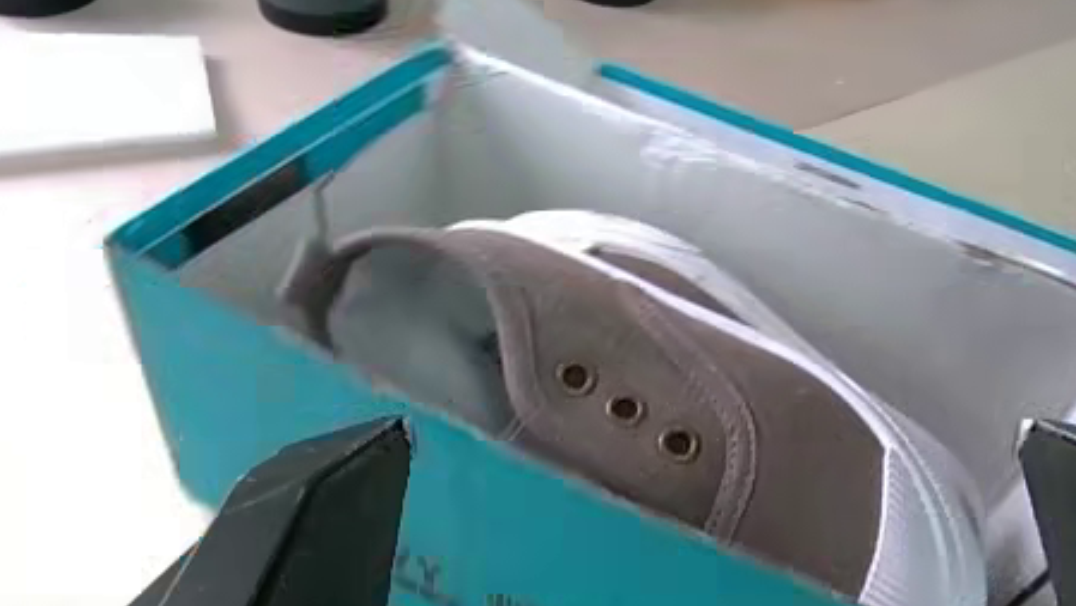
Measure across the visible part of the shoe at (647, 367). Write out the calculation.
True size ≈ 14.1 cm
Endpoints: (357, 234), (978, 519)
Size in pixels = √((978 − 357)² + (519 − 234)²) = 683 px
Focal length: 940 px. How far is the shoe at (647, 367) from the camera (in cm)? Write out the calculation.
Depth = focal length × true size ÷ size in pixels = 940 × 14.1 ÷ 683 = 19.4 cm
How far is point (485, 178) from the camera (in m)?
0.264
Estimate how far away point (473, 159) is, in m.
0.261
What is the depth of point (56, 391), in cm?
25.1
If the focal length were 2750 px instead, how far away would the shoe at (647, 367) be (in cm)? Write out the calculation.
Depth = focal length × true size ÷ size in pixels = 2750 × 14.1 ÷ 683 = 56.8 cm
